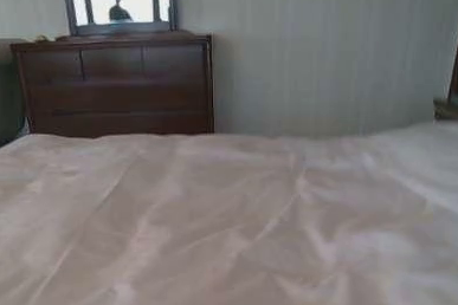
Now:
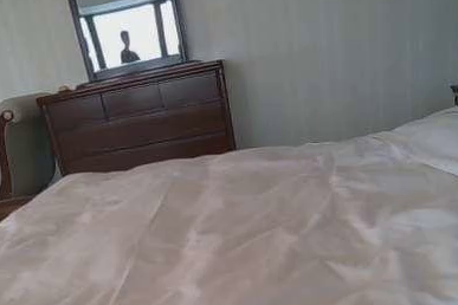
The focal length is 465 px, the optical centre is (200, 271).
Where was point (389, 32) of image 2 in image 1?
[383, 33]
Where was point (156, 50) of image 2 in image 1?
[149, 12]
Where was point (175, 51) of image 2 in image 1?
[166, 17]
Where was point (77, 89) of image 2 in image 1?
[56, 41]
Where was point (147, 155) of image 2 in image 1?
[121, 122]
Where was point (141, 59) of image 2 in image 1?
[131, 19]
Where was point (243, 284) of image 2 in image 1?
[182, 290]
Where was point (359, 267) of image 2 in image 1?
[306, 287]
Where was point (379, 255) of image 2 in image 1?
[329, 277]
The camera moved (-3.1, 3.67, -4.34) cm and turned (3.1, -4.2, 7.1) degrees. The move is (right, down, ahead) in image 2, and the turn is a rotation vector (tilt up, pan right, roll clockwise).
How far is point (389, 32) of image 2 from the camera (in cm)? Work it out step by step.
Same point in image 1: (383, 33)
Lens distortion: small
With the camera's turn undone = (383, 33) rotated by (-3.1, 4.2, -7.1) degrees = (388, 35)
Shift in y = 35 − 32 = 3 px, too small to triangulate
Depth by eye ≈ 296.3 cm
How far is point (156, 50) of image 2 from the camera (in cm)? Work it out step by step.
Same point in image 1: (149, 12)
Lens distortion: small
With the camera's turn undone = (149, 12) rotated by (-3.1, 4.2, -7.1) degrees = (155, 52)
Shift in y = 52 − 50 = 2 px, too small to triangulate
Depth by eye ≈ 308.4 cm
